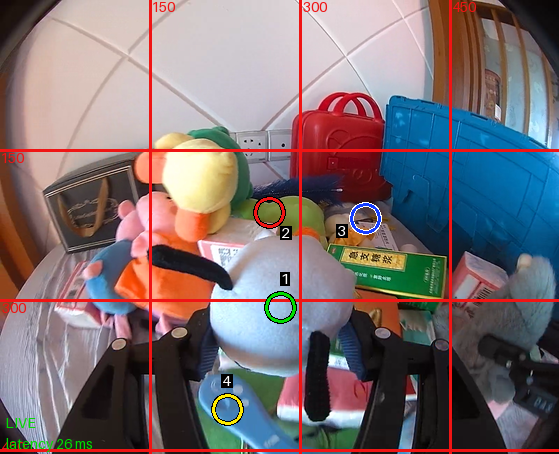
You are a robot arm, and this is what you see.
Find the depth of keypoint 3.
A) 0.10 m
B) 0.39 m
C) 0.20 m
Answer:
B
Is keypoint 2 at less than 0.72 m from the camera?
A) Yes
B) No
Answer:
A
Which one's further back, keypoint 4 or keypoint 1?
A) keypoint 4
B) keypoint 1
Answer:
A
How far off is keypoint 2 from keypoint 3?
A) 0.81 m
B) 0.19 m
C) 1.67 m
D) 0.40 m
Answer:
B
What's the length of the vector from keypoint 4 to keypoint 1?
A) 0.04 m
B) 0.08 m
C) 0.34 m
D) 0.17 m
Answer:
D
